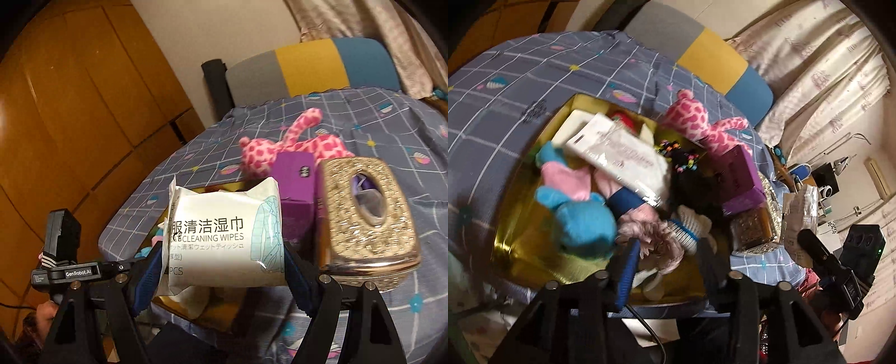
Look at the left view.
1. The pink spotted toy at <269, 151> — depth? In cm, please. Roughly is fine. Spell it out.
Thirty-three centimetres
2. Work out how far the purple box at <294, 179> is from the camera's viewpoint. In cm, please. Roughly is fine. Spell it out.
Nineteen centimetres
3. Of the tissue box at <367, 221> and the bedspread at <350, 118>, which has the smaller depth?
The tissue box
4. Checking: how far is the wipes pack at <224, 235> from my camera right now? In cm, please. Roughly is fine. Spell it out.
Ten centimetres
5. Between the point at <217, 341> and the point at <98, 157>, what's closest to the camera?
The point at <217, 341>
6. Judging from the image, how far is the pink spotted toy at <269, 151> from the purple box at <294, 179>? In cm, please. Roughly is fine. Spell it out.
Sixteen centimetres
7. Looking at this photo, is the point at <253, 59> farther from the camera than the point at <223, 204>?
Yes
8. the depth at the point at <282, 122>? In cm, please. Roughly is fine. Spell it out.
Sixty-three centimetres
